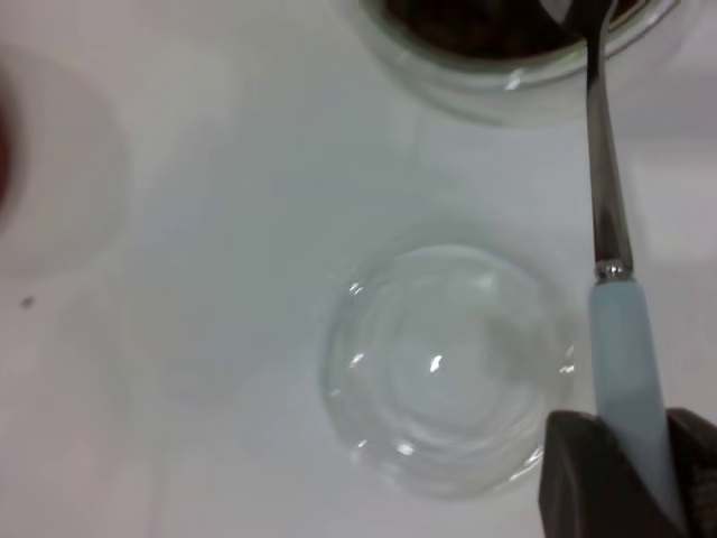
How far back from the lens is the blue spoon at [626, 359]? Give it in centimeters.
Close to 9.8 centimeters.
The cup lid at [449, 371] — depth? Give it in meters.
Somewhere near 0.243 meters.
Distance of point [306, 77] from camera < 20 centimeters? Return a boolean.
false
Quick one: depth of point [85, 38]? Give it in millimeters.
Depth: 265 millimeters.
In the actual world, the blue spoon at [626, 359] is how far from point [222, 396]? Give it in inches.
roughly 7.8 inches
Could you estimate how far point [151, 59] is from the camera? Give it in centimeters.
25.8 centimeters, roughly.
